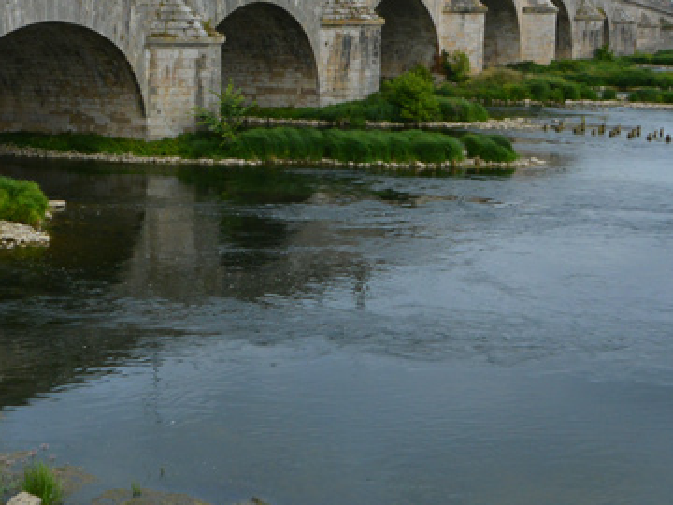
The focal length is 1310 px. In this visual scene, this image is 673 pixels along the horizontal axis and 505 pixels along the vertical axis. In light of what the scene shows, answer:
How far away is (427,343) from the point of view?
59.1 ft

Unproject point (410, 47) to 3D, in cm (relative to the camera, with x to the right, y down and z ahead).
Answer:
(316, -889, 5735)

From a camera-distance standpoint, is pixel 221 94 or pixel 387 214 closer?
pixel 387 214

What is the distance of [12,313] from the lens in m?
18.9

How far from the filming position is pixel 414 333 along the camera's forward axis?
60.4ft

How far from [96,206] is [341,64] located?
729 inches

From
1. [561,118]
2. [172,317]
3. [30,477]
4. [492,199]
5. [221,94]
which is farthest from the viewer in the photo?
[561,118]

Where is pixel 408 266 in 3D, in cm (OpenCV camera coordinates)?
(121, 24, 2275)

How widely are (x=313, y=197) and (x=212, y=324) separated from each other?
1148cm

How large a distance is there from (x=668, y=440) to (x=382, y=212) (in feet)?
45.9

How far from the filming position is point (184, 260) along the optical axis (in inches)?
908

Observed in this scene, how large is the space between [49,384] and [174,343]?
8.10ft

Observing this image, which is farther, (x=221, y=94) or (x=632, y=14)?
(x=632, y=14)

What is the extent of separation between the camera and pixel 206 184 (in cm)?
3149

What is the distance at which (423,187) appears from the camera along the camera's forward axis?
31.9 meters

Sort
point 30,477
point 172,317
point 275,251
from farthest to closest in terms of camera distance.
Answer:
point 275,251 → point 172,317 → point 30,477

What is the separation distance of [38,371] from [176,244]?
332 inches

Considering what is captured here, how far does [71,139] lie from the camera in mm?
35328

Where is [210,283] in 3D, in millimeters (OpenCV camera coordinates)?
(-2078, 507, 21479)

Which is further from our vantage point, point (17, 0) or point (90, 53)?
point (90, 53)

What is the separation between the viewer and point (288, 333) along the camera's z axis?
18.4 meters

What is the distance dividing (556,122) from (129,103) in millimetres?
16576

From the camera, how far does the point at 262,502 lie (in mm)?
12321
